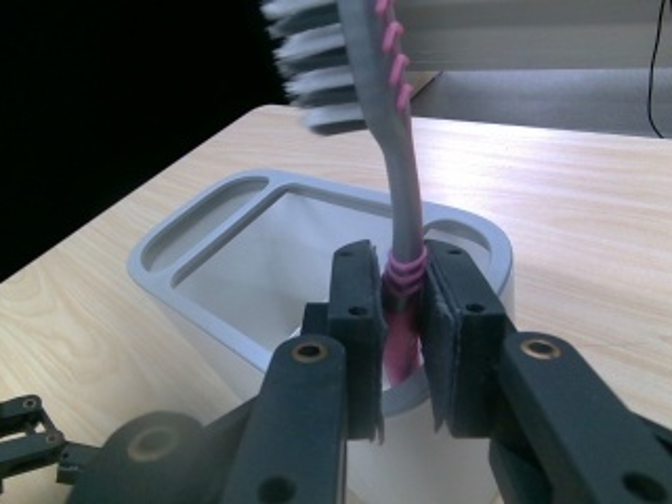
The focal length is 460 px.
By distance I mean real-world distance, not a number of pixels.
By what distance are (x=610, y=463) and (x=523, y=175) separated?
0.319 meters

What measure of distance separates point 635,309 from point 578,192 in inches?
4.16

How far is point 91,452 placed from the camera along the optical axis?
22.9 cm

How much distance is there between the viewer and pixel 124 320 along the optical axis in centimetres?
35.4

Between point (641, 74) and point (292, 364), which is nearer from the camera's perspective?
point (292, 364)

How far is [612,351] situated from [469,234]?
12.7 centimetres

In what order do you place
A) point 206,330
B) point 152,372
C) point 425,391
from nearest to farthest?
point 425,391
point 206,330
point 152,372

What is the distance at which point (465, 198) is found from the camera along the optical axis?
337 millimetres

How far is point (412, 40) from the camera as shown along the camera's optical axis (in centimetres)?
148.8

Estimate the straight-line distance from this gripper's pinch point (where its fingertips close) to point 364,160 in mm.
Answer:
323

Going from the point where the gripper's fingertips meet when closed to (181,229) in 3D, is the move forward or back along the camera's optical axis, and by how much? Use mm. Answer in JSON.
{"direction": "forward", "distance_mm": 97}

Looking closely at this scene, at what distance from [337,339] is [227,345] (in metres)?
0.070

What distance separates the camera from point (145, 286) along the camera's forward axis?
17.4 centimetres

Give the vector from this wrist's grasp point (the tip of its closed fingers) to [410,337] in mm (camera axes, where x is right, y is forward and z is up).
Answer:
(2, -16, -11)

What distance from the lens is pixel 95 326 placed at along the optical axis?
1.180 feet

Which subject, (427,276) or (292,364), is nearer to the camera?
(292,364)

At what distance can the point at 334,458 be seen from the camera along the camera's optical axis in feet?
0.166

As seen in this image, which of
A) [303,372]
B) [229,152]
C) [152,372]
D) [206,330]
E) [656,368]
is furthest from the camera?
[229,152]

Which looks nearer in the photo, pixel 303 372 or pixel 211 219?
pixel 303 372

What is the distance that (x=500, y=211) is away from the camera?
1.032 feet

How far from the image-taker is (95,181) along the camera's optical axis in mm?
1092

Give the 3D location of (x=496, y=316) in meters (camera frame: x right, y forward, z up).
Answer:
(0.026, 0.073, -0.010)

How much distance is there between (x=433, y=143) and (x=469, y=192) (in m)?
0.086

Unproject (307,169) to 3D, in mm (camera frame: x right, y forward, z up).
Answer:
(-27, 443, 80)

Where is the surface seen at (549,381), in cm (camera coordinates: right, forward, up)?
(2.9, 6.1, -1.8)

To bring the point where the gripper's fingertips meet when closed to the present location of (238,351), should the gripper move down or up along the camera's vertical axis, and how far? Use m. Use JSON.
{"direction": "down", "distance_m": 0.022}

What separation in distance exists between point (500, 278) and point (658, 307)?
16.8cm
